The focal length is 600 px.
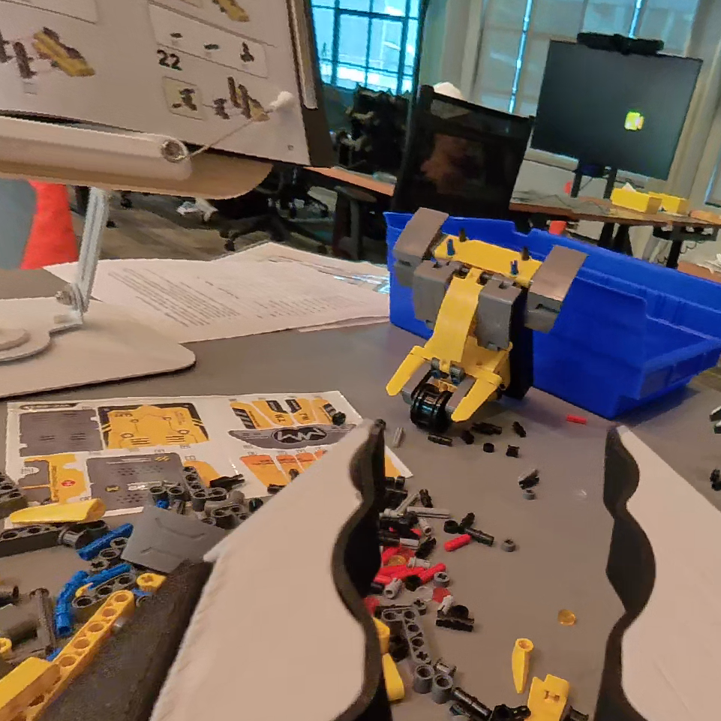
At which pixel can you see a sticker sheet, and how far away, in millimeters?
[173, 439], 378 millimeters

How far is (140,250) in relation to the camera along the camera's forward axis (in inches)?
151.32

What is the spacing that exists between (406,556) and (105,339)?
0.316m

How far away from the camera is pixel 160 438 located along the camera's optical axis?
1.237 ft

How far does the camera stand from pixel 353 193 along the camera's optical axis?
2.357 m

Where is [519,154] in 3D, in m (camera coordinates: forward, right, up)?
(2.261, 0.585, 0.701)

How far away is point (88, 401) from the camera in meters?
0.412

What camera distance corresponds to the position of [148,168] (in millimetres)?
396

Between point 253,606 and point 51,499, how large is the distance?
25.4 cm

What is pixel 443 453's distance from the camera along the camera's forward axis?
391mm

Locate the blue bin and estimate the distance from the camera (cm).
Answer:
(625, 337), 44.7 cm

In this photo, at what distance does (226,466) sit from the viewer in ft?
1.157

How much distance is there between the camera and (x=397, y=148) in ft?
8.800

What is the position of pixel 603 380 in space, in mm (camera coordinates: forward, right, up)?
(471, 198, -15)
